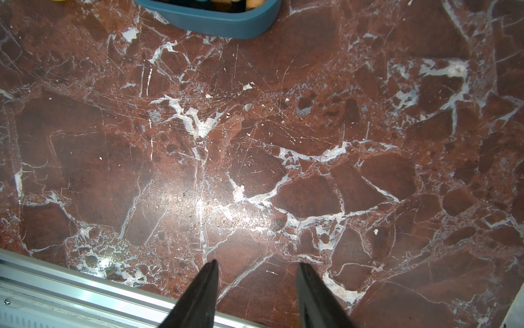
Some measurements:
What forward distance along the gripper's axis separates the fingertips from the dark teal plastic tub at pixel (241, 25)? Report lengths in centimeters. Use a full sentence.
Along the tool axis, the dark teal plastic tub at pixel (241, 25) sits beyond the tool tip by 14.0 cm.
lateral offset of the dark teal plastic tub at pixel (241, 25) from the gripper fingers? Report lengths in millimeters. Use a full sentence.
The side offset from the fingertips to the dark teal plastic tub at pixel (241, 25) works out to 15 mm to the left.
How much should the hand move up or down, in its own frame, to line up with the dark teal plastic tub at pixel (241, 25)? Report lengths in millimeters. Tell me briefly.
The gripper should go 119 mm up.
